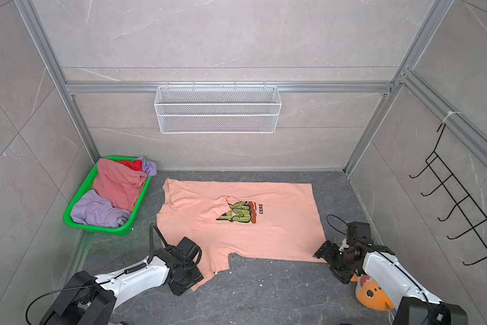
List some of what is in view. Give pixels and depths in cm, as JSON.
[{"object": "red t-shirt", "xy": [137, 165], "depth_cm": 107.7}]
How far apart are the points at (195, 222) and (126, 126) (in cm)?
49.2
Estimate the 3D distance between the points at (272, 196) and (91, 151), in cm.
82.3
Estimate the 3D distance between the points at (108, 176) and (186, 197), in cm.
33.8
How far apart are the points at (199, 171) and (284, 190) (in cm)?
40.1
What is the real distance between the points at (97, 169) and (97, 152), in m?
0.106
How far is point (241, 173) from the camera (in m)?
1.221
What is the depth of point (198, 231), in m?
1.014
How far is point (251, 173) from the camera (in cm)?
123.1
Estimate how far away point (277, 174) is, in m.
1.219
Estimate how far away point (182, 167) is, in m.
1.286
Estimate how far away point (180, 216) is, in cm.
106.1
